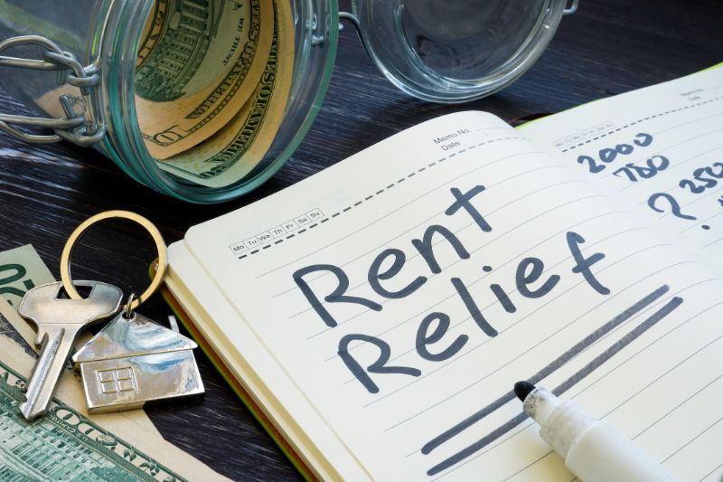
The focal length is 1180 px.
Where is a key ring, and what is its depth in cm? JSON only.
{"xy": [115, 216], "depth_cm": 38.0}
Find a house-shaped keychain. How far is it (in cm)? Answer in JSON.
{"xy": [136, 365], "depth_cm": 34.8}
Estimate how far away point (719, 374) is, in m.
0.354
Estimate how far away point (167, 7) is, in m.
0.431
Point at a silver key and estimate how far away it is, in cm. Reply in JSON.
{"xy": [61, 332], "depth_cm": 35.3}
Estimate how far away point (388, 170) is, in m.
0.409
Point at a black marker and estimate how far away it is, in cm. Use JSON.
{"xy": [586, 441], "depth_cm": 32.4}
